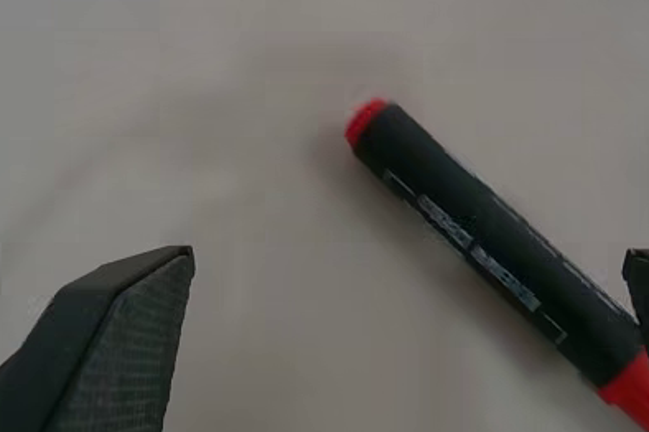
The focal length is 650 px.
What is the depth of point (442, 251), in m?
0.168
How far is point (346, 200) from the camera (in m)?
0.172
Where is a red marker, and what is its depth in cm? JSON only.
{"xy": [570, 310], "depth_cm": 15.1}
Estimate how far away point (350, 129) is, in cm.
17.2
